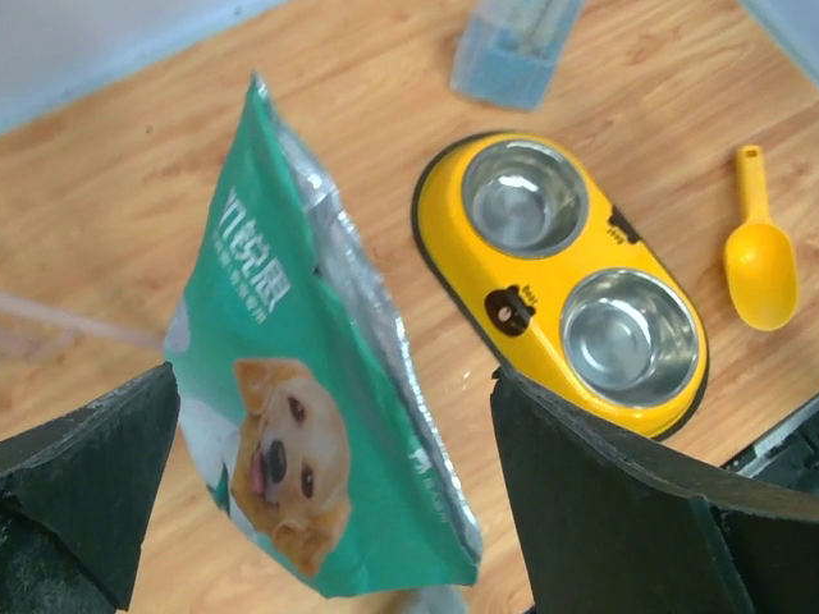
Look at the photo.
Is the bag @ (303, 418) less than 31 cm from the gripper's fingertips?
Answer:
yes
